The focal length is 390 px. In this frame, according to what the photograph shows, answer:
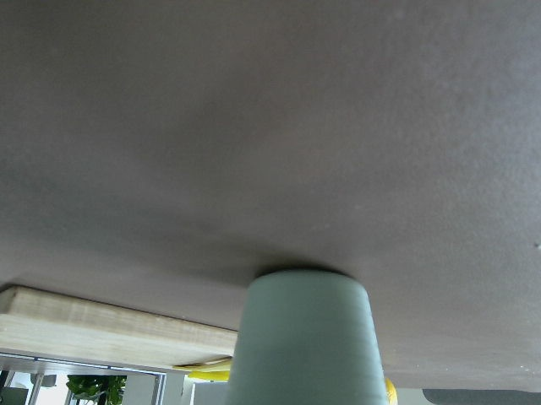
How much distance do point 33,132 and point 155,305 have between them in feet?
0.609

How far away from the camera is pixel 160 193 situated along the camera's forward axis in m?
0.119

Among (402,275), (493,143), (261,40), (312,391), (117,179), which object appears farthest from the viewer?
(402,275)

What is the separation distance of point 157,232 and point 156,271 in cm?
5.1

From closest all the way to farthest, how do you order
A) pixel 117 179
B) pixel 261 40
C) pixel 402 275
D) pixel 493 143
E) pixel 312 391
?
1. pixel 261 40
2. pixel 493 143
3. pixel 117 179
4. pixel 312 391
5. pixel 402 275

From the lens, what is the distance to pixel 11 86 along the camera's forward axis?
3.18 inches

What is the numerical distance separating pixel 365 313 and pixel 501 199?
0.083 meters

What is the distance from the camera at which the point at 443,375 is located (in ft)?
1.839

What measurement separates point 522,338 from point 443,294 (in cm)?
14.6

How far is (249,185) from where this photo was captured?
0.111 m

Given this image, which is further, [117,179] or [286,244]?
[286,244]

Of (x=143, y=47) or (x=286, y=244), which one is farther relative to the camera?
(x=286, y=244)

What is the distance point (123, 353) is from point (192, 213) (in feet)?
0.997

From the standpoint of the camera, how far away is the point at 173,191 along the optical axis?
118mm

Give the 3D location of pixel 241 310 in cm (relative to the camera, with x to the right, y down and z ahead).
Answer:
(-2.0, 7.3, 25.8)

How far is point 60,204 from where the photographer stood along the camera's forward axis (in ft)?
0.426

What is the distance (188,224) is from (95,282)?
0.108 meters

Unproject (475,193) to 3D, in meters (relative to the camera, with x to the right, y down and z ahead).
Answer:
(0.057, -0.002, 0.108)

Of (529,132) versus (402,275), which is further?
(402,275)

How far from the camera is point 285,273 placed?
0.563 feet

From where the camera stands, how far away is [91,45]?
70mm

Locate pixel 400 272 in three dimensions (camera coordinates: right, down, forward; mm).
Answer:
(57, 32, 172)

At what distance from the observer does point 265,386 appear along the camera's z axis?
5.61 inches
